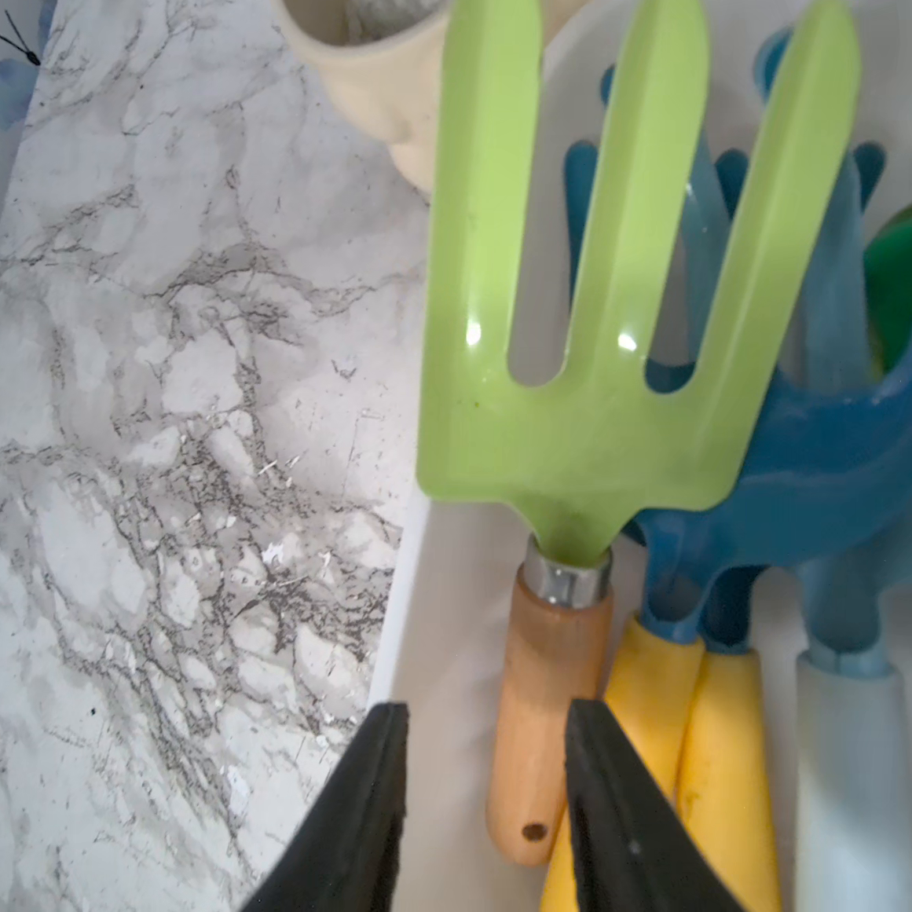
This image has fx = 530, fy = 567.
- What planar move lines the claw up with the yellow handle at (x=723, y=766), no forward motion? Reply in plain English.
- Aiming the tool tip at the yellow handle at (x=723, y=766) without moving forward requires 5.2 cm right and 1.8 cm down.
